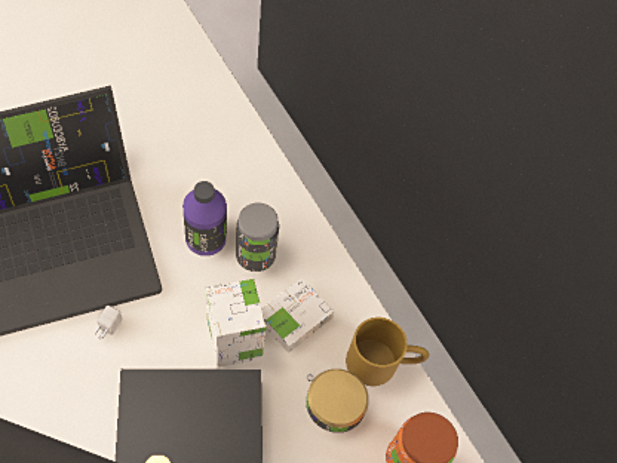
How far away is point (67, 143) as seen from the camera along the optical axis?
1235 mm

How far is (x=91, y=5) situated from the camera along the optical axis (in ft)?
4.99

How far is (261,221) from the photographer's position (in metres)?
1.20

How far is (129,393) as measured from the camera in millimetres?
1136

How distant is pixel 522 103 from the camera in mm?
1373

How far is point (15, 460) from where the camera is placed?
56.3 cm

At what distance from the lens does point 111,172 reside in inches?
51.47

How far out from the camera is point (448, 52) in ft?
4.91
